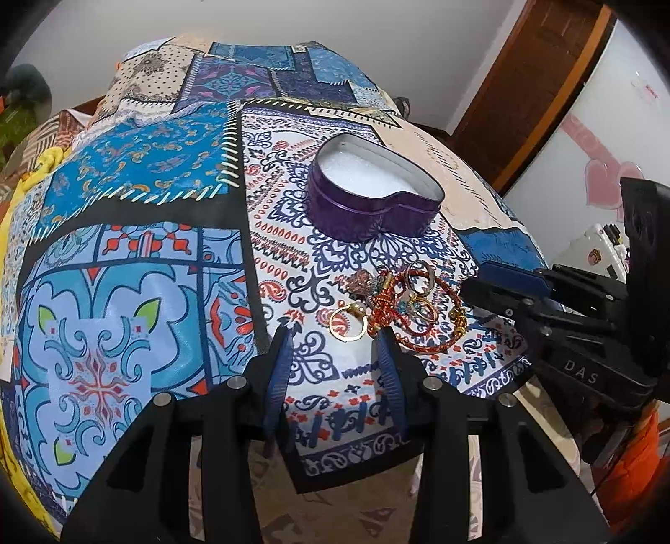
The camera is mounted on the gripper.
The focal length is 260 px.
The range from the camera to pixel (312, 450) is 8 centimetres.
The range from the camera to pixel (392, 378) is 9 centimetres.
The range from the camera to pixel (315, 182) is 15 centimetres.
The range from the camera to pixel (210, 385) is 10 centimetres.
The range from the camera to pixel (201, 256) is 13 centimetres.
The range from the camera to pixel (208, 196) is 16 centimetres.
